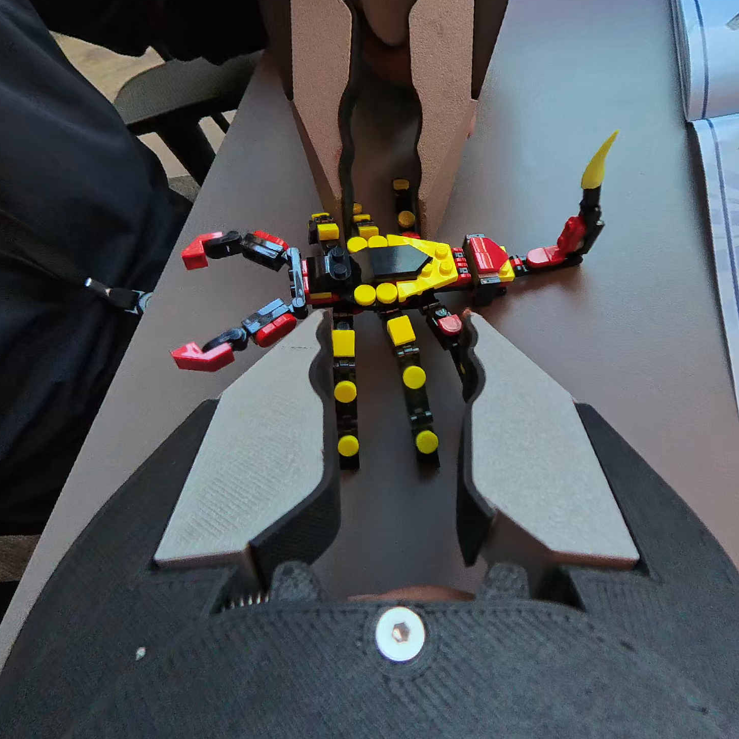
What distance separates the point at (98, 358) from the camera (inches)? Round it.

12 inches from the camera.

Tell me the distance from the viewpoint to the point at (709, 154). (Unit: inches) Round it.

I'd say 6 inches.

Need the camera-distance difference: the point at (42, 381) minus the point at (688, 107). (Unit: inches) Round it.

Something like 5 inches.

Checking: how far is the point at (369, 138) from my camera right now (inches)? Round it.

Somewhere near 9 inches.

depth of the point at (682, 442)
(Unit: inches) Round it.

Around 5 inches.

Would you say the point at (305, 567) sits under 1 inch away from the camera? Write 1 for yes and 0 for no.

0

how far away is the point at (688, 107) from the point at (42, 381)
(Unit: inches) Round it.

Roughly 16 inches.

